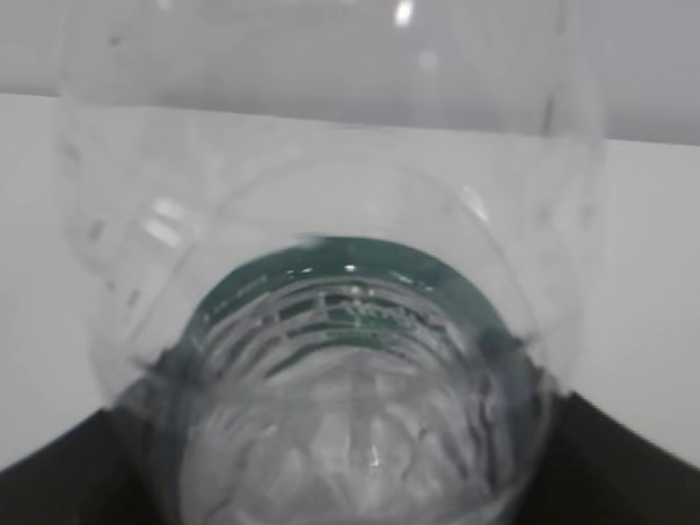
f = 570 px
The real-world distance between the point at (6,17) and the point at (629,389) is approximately 41.1 centimetres.
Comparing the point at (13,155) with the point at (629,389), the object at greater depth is the point at (13,155).
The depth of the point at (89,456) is 7.5 centimetres.
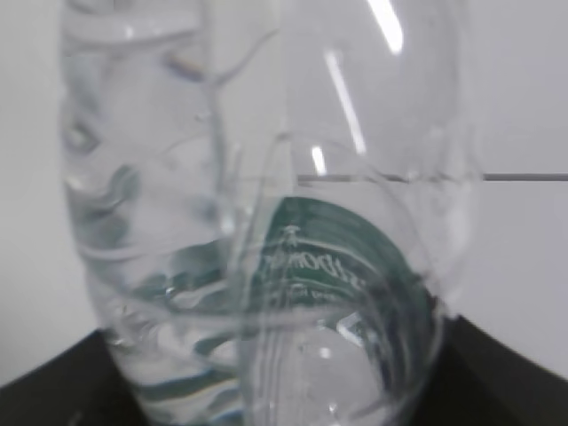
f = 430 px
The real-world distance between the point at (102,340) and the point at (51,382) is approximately 1.4 centimetres.
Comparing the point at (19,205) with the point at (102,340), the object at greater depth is the point at (19,205).
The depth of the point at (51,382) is 6.8 centimetres.
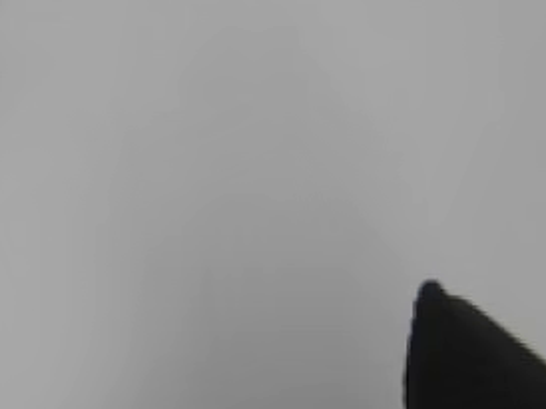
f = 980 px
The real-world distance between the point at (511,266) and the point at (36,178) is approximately 18.4 centimetres.
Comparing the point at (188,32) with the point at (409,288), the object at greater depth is the point at (188,32).
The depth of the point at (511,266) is 37.3 centimetres.
